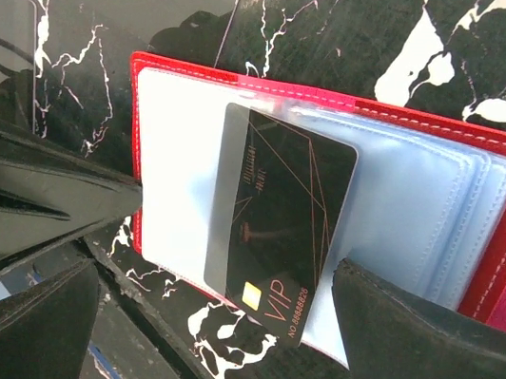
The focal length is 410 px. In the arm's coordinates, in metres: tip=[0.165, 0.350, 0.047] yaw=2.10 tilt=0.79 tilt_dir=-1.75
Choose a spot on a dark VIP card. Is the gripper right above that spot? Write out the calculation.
Dark VIP card: at (291, 176)
Where the gripper would land: (248, 244)
Offset right in the picture ~ 0.017 m
Offset up in the picture ~ 0.033 m
Picture right, in the arm's axes = (cos(yaw), sin(yaw)) = (cos(2.10), sin(2.10)) = (-0.505, 0.863)
Picture up, in the arm's axes = (-sin(yaw), cos(yaw)) = (-0.863, -0.505)
Move = offset right * picture right + offset up * picture up = 0.017 * (-0.505, 0.863) + 0.033 * (-0.863, -0.505) = (-0.037, -0.002) m
New position = tip + move = (0.165, 0.350) + (-0.037, -0.002) = (0.128, 0.348) m
Length of the move = sqrt((-0.037)**2 + (-0.002)**2) = 0.037 m
Lined up (within 0.02 m)? 0.037 >= 0.02, so no
